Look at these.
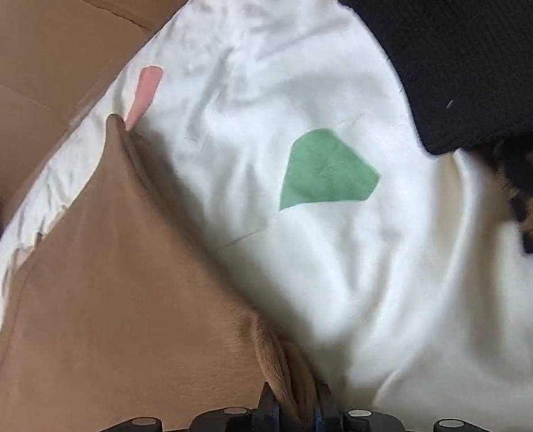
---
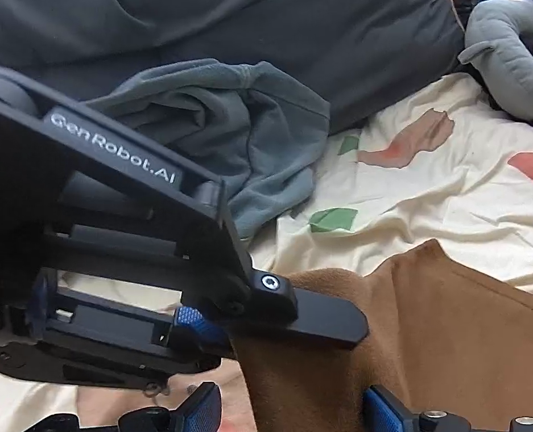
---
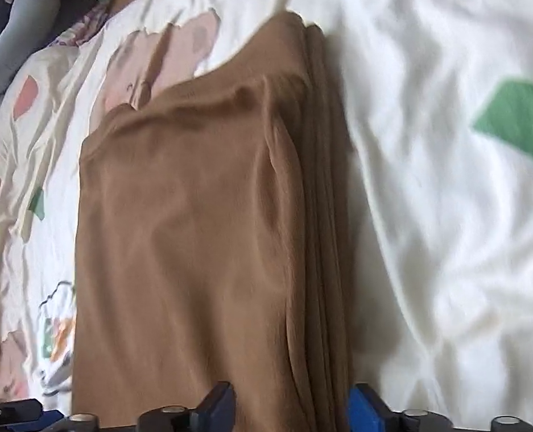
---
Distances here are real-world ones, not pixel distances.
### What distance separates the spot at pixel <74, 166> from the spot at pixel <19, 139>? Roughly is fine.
Roughly 238 mm in a straight line.

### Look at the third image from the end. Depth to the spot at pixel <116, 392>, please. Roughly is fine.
Looks like 225 mm.

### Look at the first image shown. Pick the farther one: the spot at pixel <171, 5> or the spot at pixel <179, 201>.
I'd go with the spot at pixel <171, 5>.

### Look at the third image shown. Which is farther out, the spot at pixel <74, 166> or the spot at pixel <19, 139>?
The spot at pixel <19, 139> is further away.

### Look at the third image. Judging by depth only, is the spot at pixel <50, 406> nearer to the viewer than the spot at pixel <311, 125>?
no

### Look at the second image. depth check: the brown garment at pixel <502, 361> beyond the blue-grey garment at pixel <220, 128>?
no

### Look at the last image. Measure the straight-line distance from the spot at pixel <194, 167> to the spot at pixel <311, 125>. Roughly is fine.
Roughly 95 mm.

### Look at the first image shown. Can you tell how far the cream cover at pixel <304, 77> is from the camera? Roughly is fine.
Estimated at 233 mm.

